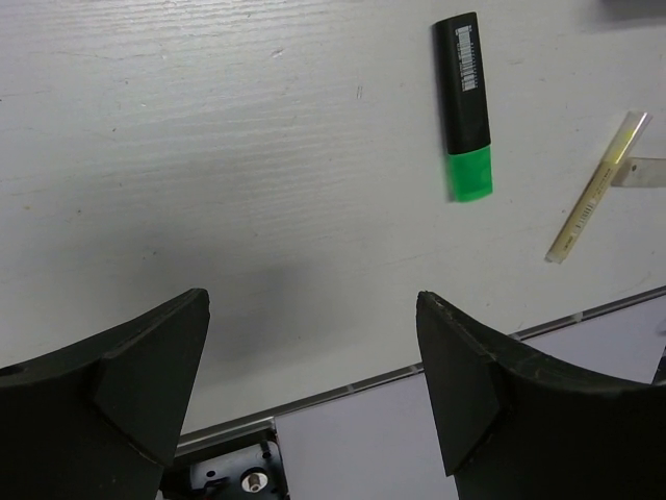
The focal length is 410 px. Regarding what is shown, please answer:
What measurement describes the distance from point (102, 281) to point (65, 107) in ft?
0.296

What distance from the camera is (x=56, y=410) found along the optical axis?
0.067 meters

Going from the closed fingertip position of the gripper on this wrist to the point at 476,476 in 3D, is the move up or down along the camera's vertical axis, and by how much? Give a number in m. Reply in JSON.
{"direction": "down", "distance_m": 0.033}

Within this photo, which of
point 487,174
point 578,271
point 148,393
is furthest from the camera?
point 578,271

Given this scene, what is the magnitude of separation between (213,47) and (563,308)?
1.097 ft

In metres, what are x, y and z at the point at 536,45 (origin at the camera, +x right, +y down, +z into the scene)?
(0.129, -0.127, 0.247)

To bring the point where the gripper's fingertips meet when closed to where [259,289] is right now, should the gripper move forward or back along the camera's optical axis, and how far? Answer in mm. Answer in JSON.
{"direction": "forward", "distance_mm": 104}

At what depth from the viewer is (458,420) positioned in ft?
0.334

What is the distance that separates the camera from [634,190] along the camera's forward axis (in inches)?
12.57

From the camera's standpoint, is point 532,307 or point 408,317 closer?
point 408,317

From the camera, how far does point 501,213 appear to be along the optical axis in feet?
0.944

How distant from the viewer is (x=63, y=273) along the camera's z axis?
0.215m

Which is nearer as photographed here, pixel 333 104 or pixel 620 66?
pixel 333 104

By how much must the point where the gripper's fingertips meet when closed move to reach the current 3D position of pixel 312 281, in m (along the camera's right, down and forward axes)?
(-0.003, 0.001, 0.113)

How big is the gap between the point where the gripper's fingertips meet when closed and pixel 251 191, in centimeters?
10.1

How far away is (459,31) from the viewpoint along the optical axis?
21.9cm

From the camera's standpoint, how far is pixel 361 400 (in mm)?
312

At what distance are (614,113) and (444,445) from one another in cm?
28.6

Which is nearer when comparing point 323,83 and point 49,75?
point 49,75

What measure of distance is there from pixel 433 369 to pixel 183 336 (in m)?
0.077

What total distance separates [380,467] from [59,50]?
1.192ft

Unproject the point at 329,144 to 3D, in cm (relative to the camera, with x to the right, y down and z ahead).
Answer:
(0.2, -6.2, 23.2)

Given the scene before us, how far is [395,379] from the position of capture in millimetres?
317

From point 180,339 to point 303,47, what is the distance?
16.0cm

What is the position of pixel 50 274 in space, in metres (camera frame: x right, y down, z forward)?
(-0.145, 0.011, 0.213)

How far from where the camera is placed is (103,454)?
3.19 inches

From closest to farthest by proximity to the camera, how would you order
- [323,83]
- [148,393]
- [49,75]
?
[148,393] < [49,75] < [323,83]
